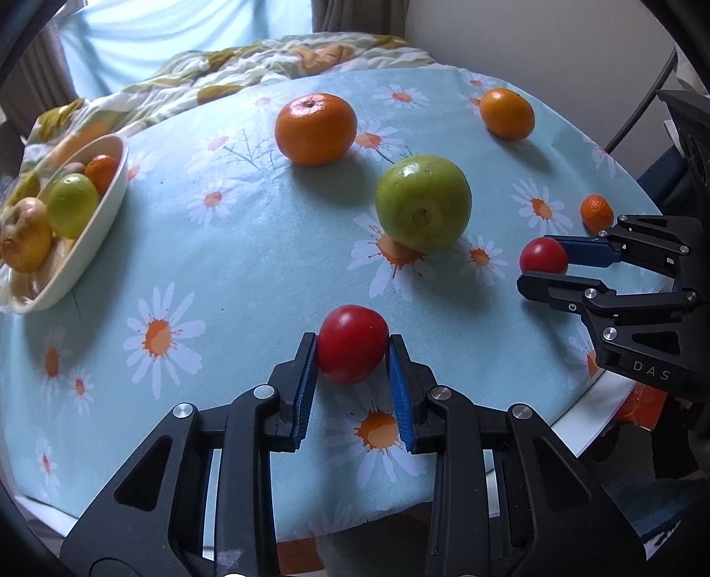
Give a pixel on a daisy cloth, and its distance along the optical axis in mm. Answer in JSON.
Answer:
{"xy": [249, 248], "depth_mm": 154}

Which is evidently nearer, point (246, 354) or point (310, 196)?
point (246, 354)

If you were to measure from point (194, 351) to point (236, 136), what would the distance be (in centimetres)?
18.4

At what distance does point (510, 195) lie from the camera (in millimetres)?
185

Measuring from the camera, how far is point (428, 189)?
12.0 cm

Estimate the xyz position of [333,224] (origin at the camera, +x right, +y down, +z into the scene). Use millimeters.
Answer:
(-12, -28, 164)

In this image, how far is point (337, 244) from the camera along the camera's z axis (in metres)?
0.16

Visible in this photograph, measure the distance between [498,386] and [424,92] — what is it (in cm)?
29.7

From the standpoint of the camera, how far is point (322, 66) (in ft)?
2.12

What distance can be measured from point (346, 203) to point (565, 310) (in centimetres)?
14.5

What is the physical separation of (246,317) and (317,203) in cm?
8.4

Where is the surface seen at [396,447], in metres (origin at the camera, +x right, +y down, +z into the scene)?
(0.020, 0.081, 0.106)

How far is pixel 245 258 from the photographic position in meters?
0.15

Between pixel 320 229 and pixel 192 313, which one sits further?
pixel 320 229

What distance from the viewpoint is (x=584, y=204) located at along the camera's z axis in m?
0.17

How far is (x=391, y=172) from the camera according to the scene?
0.13 m

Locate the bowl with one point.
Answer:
[104, 208]

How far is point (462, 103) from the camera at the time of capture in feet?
0.83

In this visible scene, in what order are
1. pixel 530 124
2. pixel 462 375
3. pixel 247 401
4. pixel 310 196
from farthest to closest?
pixel 530 124 > pixel 310 196 > pixel 462 375 > pixel 247 401
